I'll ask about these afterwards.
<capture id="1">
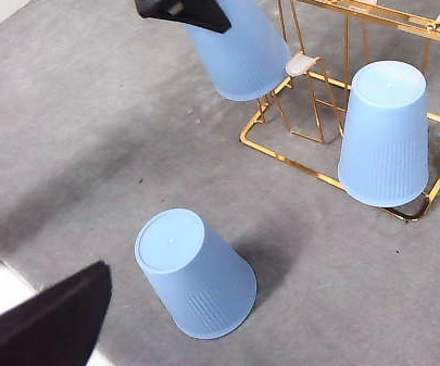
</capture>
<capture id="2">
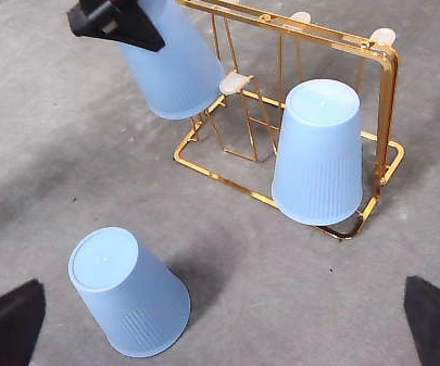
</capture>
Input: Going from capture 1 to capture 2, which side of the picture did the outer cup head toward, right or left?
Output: left
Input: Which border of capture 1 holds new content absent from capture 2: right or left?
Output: left
